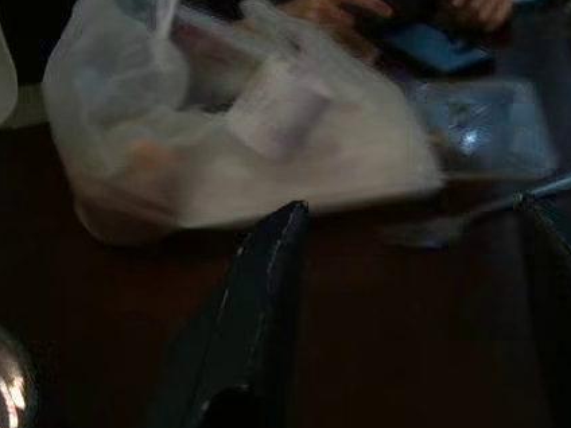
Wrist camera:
If this photo were flipped horizontally, left to right, would the fork near 435,233 be on the right or left side of the white paper receipt near 286,98? Answer: left
If the robot must leave behind whichever item appears nearer the bottom of the photo, which of the fork near 435,233 or the white paper receipt near 286,98 does it take? Answer: the white paper receipt
Suppose the white paper receipt near 286,98 leans over sideways onto the fork near 435,233. Which side of the white paper receipt near 286,98 should be propped, right or left, camera's view? Answer: right
